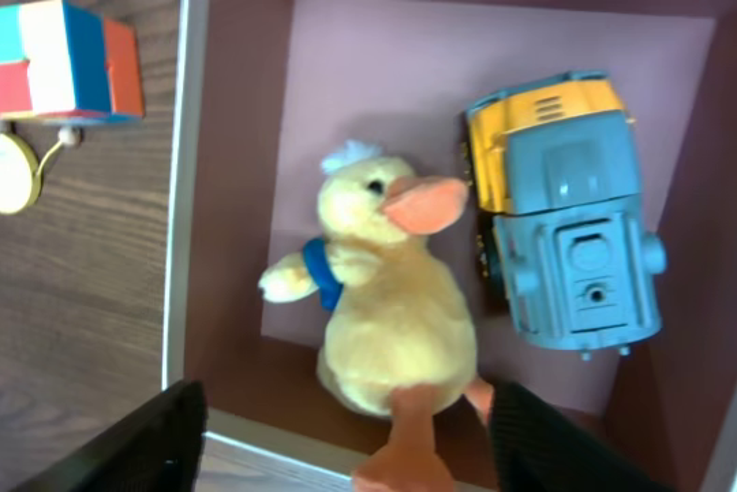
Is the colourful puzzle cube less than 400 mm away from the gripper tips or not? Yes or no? yes
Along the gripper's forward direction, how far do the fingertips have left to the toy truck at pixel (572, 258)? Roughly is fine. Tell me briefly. 61 mm or so.
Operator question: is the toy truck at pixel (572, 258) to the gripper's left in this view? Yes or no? no
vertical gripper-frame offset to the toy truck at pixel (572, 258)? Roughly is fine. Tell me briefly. Approximately 5 mm up.
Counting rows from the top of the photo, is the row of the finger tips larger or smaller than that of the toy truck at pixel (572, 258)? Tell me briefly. The row number is larger for the finger tips.
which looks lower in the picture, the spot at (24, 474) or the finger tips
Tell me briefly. The spot at (24, 474) is lower in the picture.
